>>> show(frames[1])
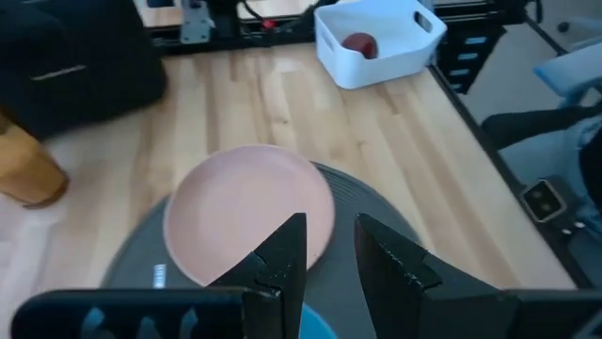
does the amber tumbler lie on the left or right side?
Left.
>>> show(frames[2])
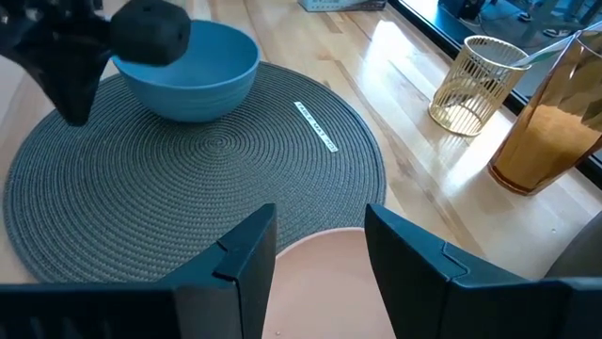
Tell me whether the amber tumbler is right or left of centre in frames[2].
Right.
